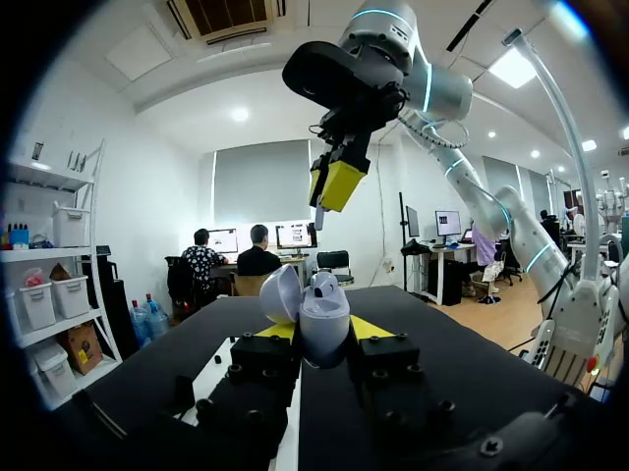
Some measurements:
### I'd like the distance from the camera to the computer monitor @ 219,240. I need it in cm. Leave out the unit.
262.8

